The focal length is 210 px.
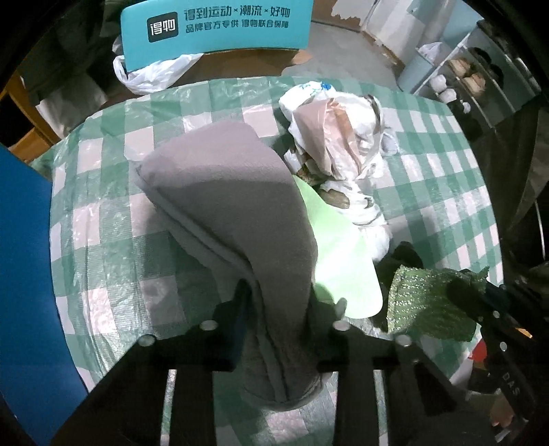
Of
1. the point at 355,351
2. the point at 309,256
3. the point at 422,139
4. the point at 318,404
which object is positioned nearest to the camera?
the point at 355,351

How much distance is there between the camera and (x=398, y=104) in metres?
0.217

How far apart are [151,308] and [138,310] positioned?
0.43 inches

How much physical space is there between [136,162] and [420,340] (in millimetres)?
332

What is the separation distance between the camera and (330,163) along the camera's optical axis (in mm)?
125

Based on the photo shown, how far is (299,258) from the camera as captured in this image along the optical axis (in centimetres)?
11.3

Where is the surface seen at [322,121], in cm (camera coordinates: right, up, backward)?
(2.9, 6.5, -11.0)

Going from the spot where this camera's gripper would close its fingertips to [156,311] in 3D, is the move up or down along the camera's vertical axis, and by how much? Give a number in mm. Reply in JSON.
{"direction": "down", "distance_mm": 25}

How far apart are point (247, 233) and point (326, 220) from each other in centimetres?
5.4

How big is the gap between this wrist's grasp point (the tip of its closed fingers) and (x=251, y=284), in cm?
2.0

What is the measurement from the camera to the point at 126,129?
145mm

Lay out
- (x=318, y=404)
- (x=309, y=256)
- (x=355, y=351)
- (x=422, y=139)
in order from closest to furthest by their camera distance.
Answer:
1. (x=355, y=351)
2. (x=309, y=256)
3. (x=318, y=404)
4. (x=422, y=139)

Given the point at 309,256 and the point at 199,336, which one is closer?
the point at 199,336

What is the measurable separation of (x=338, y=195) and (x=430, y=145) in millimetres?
231

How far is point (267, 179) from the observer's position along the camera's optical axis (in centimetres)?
12.7

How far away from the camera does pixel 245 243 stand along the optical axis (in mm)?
118

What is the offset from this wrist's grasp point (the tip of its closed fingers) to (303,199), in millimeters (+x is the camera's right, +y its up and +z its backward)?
(20, 56, -9)

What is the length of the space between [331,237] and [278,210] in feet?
0.138

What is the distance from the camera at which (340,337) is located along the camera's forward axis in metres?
0.073

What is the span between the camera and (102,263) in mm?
122

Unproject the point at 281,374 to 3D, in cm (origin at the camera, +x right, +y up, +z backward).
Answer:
(0.5, -7.7, -9.4)

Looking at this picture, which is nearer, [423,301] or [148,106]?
[423,301]

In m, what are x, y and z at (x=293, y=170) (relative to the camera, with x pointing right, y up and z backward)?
(0.015, 0.045, -0.151)

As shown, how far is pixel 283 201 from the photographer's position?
123 millimetres

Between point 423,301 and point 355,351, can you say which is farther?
point 423,301

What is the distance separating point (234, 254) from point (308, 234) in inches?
1.75

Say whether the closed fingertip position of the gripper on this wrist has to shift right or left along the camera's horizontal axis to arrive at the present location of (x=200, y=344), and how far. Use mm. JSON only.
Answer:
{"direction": "left", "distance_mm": 28}
